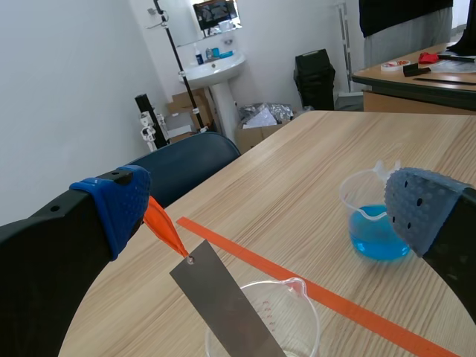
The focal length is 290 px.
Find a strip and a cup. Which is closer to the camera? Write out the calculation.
Strip: at (417, 345), depth: about 27.0 cm
Cup: at (374, 238), depth: about 33.9 cm
Depths: 27.0 < 33.9
Answer: strip
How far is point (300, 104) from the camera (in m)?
2.710
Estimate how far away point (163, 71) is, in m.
2.423
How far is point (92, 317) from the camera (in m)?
0.403
